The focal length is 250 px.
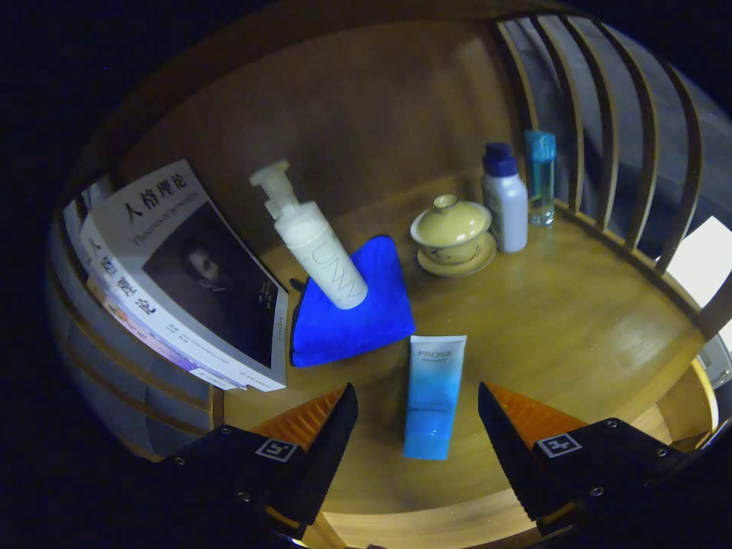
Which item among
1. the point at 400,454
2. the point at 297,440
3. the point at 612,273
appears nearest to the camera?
the point at 297,440

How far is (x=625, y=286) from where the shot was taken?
155mm

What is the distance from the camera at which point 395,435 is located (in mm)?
162

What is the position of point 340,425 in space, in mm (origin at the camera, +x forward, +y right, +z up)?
(109, -18, -89)

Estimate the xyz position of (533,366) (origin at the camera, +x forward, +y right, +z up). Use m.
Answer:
(0.157, 0.131, -0.086)

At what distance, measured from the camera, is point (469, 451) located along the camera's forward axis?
0.423 feet

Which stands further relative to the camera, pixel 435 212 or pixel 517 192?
pixel 435 212

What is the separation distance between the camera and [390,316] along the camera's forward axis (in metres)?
0.234

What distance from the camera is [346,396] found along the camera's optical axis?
134mm

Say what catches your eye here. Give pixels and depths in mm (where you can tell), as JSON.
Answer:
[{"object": "white pump bottle", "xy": [318, 245], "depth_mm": 212}, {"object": "blue cloth", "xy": [353, 320], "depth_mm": 247}, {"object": "wooden countertop", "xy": [575, 320], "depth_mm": 166}, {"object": "slatted rail", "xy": [607, 150]}, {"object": "dark blue cap", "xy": [500, 161], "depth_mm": 186}, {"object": "light blue cap", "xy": [540, 147], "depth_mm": 186}]

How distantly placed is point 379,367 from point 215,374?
195 mm

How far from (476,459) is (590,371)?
0.398 ft

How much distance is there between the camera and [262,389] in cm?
23.4

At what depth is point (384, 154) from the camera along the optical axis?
26.1 centimetres

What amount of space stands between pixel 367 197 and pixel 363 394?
249 millimetres

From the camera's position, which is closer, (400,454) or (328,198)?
(400,454)

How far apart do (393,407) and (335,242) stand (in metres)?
0.171

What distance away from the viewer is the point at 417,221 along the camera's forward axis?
0.270 m
